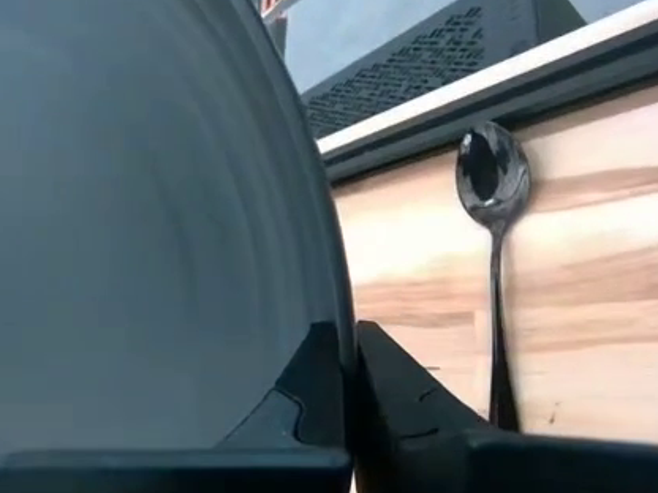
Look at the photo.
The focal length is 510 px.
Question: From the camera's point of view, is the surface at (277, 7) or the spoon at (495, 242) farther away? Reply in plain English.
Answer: The more distant is the surface at (277, 7).

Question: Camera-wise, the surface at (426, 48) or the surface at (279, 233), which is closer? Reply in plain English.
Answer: the surface at (279, 233)

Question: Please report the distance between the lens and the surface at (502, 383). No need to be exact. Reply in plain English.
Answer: I'd say 0.26 m.

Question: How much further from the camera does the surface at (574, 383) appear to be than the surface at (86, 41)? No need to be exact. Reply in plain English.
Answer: 0.11 m.

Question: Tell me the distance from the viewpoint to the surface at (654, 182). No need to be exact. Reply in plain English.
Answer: Approximately 0.23 m.

